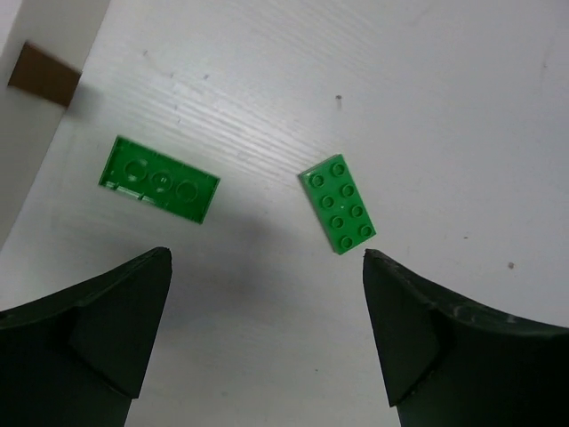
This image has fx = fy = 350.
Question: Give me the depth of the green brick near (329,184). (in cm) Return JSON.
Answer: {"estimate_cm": 23.6}

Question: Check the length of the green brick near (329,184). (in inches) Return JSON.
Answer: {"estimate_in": 2.5}

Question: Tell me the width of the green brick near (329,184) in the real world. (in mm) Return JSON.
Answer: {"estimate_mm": 32}

